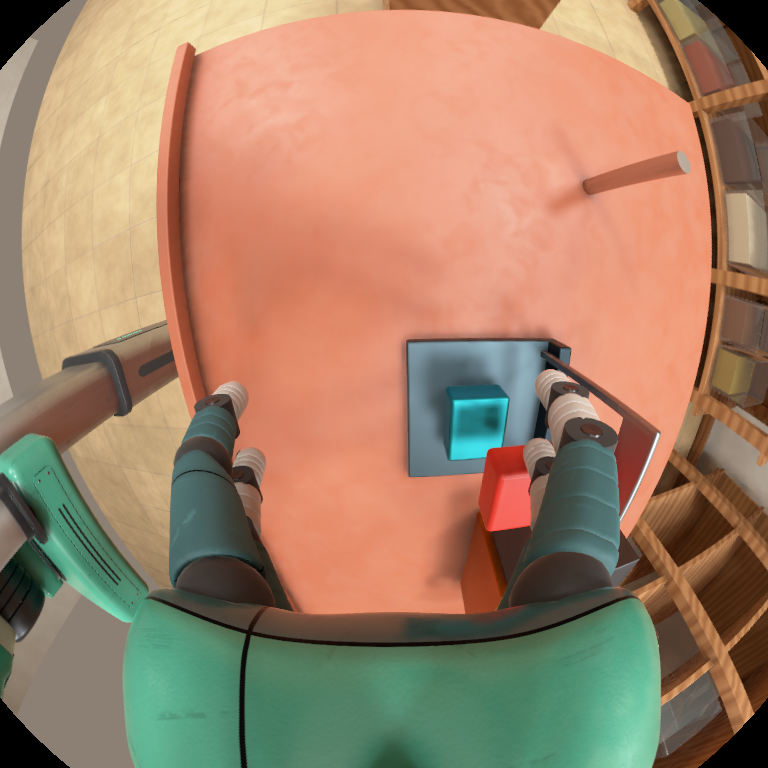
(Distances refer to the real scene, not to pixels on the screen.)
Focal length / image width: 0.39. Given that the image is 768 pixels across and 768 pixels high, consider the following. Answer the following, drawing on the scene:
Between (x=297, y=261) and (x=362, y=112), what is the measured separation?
14.6cm

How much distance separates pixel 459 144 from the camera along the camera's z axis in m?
0.19

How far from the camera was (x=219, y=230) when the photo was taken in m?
0.22

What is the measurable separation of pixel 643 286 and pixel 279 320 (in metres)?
0.37

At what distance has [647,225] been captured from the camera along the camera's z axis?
0.19 m

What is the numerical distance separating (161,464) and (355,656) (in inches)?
76.11

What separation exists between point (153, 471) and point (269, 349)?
6.024ft

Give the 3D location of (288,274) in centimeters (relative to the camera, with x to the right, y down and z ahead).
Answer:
(-8.1, -9.3, 23.3)

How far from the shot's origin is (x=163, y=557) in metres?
1.82

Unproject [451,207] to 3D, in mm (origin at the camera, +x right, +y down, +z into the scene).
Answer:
(55, -143, 210)

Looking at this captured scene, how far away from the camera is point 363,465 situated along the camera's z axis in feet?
0.99

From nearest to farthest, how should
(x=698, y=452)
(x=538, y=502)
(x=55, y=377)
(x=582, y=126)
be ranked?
(x=538, y=502) < (x=582, y=126) < (x=55, y=377) < (x=698, y=452)

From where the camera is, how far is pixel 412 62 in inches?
6.04

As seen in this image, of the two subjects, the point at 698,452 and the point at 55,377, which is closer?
the point at 55,377

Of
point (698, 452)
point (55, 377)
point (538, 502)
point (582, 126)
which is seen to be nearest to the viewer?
point (538, 502)

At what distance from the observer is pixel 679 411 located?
27.3 centimetres

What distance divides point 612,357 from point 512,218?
17.8 centimetres

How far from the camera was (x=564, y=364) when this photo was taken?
0.20 meters

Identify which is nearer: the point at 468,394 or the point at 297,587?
the point at 468,394

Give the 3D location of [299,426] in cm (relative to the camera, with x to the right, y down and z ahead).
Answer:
(-8.4, 4.2, 28.7)

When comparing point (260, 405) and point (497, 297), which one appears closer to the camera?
point (497, 297)

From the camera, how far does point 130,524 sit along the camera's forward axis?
66.31 inches

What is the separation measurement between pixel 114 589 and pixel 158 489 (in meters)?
1.74
